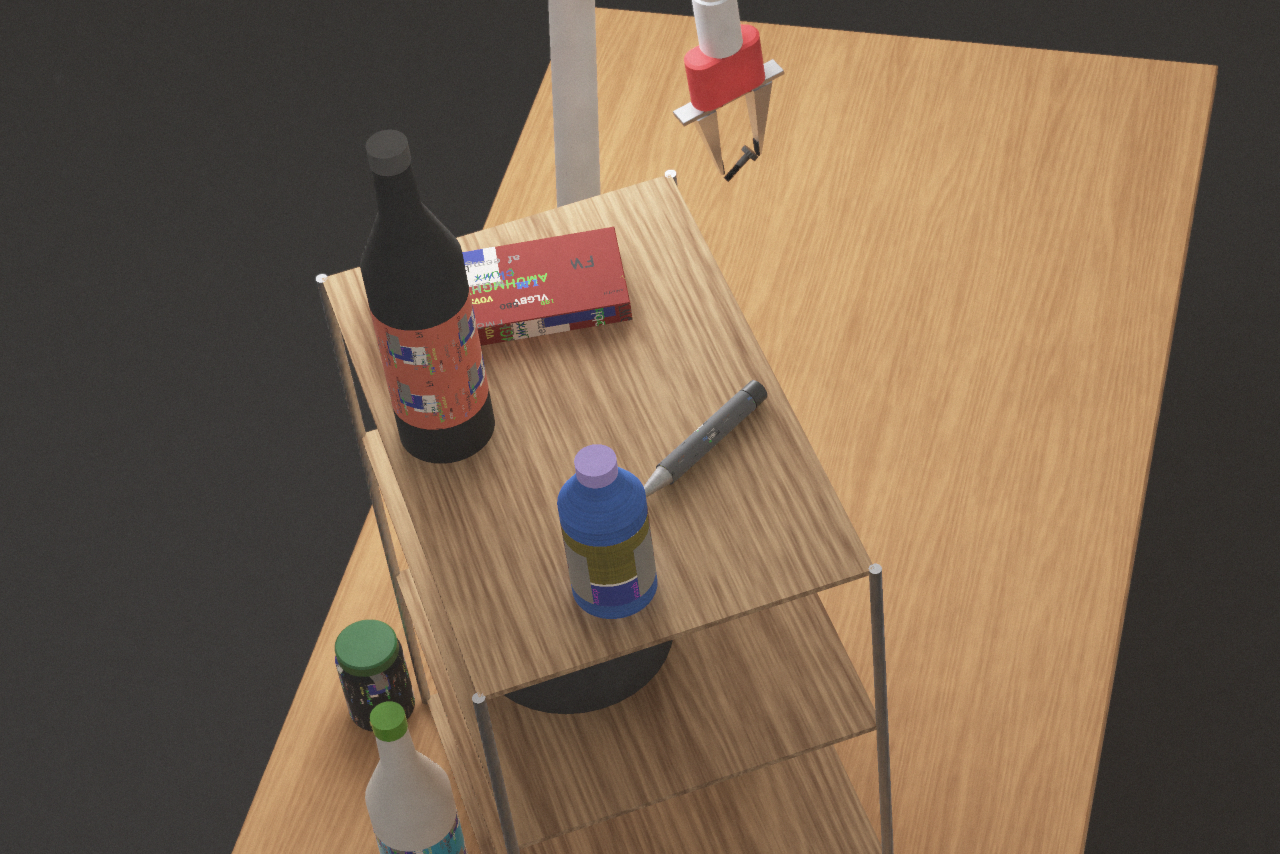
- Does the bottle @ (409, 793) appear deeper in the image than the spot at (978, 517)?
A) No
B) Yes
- A)
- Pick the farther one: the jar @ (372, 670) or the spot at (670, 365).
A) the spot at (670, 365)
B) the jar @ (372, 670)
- B)
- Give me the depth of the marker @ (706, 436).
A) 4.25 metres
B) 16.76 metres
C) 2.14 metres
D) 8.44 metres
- C)
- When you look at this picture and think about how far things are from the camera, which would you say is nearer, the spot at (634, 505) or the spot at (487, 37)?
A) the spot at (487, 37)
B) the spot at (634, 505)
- B)
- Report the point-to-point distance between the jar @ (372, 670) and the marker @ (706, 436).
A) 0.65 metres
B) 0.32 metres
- A)
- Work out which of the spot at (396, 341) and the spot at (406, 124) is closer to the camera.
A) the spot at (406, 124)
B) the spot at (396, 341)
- B)
